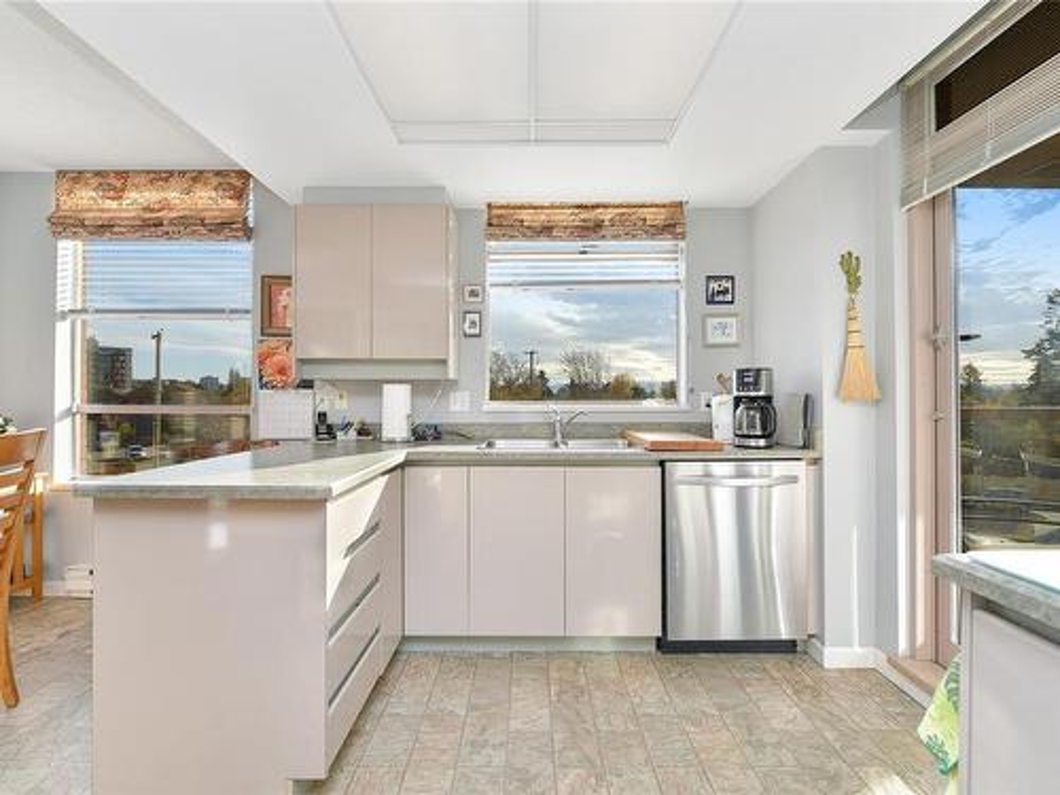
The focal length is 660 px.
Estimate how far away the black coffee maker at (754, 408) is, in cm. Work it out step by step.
Endpoints: (754, 367), (754, 448)
True size: about 39.2 cm
Size in pixels = 448 - 367 = 81 px
Depth = focal length * true size / size in pixels = 660 * 39.2 / 81 = 319.4 cm
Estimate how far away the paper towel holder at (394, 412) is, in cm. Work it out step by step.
Endpoints: (396, 382), (396, 442)
True size: about 31.7 cm
Size in pixels = 442 - 382 = 60 px
Depth = focal length * true size / size in pixels = 660 * 31.7 / 60 = 348.7 cm
